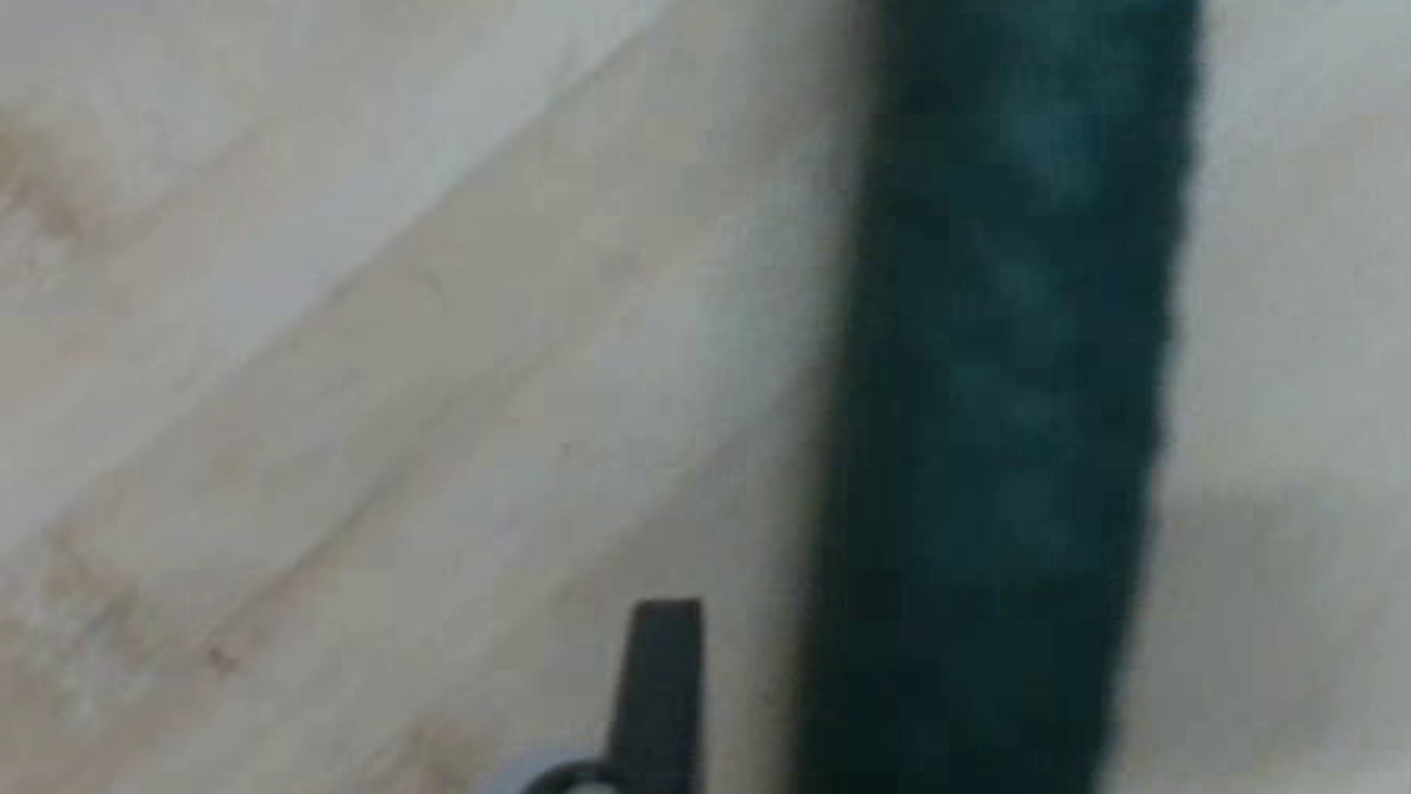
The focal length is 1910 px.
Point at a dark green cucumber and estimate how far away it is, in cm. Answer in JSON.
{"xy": [998, 434], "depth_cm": 21.3}
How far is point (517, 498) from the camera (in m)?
0.233
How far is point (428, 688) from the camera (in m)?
0.227
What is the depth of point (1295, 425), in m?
0.234
